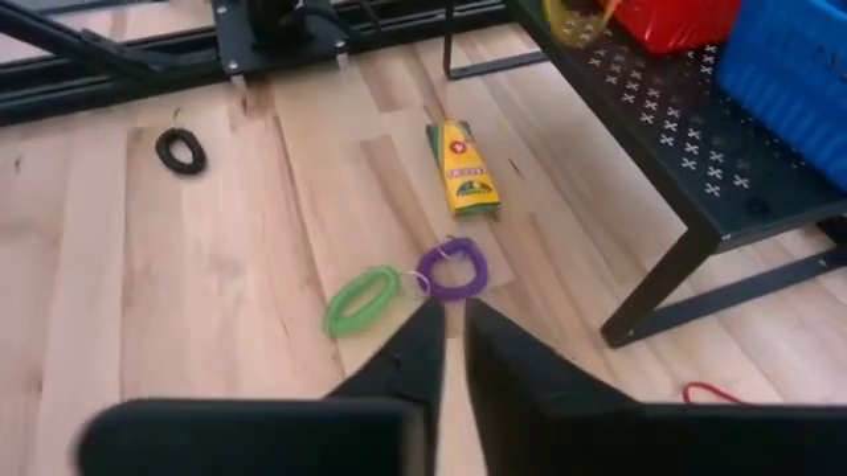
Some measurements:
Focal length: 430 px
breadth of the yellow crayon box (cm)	3.6
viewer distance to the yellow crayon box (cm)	34.3
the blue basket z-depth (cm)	18.2
